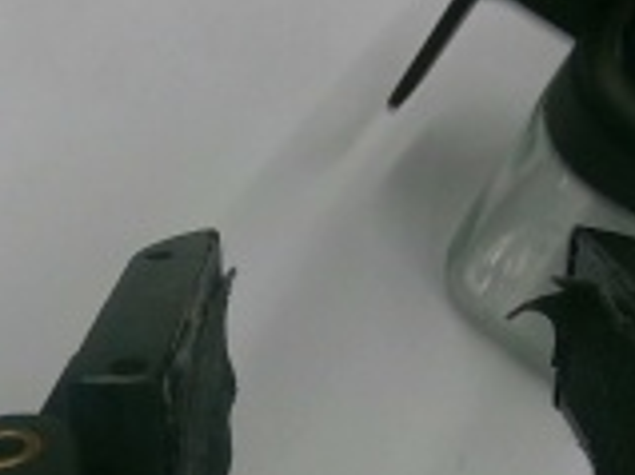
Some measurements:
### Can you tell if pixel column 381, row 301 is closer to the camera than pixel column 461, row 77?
yes

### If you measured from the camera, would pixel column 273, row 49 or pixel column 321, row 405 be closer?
pixel column 321, row 405

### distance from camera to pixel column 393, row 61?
10.0 in

